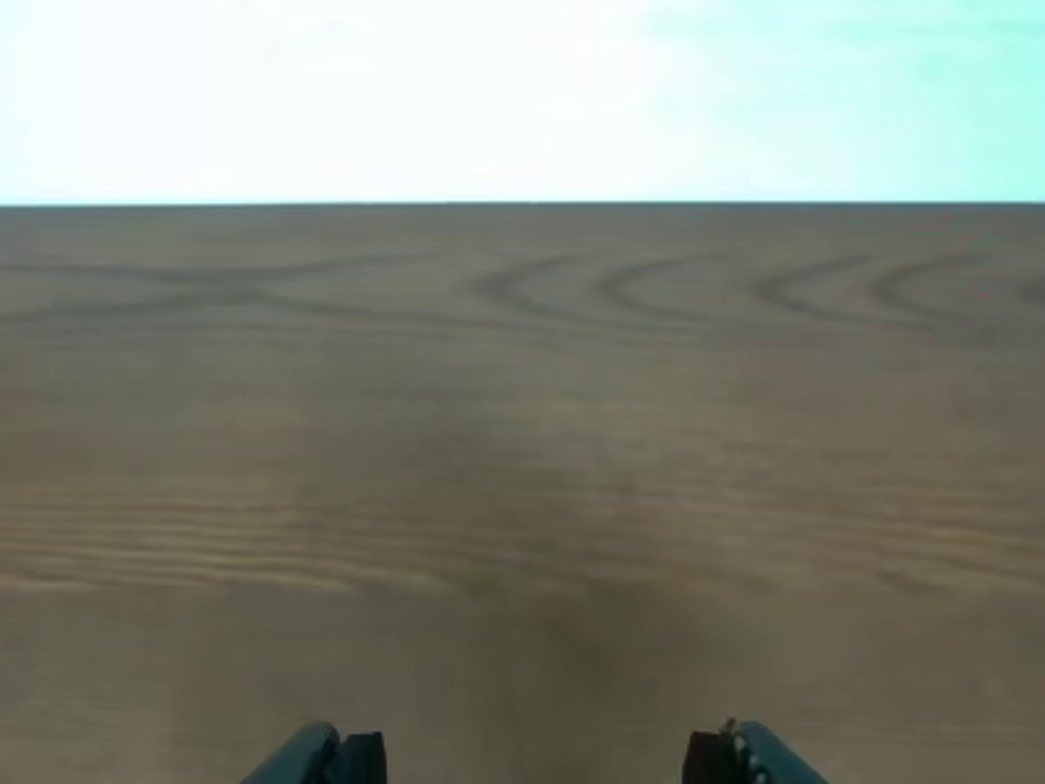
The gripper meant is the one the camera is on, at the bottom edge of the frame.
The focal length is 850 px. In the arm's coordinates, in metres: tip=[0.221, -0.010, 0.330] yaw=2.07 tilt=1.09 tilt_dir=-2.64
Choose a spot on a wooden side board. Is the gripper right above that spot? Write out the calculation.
Wooden side board: pixel (526, 484)
Going straight down, the gripper lands: below the image
Error right in the image ~ -0.005 m
Error up in the image ~ 0.279 m
Image right, in the arm's axes = (cos(yaw), sin(yaw)) = (cos(2.07), sin(2.07)) = (-0.479, 0.878)
Image up, in the arm's axes = (-sin(yaw), cos(yaw)) = (-0.878, -0.479)
Move = error right * image right + error up * image up = -0.005 * (-0.479, 0.878) + 0.279 * (-0.878, -0.479) = (-0.243, -0.138) m
Goal = tip + move = (0.221, -0.010) + (-0.243, -0.138) = (-0.022, -0.148) m
Length of the move = sqrt((-0.243)**2 + (-0.138)**2) = 0.279 m
Lined up (within 0.02 m)? 0.279 >= 0.02, so no
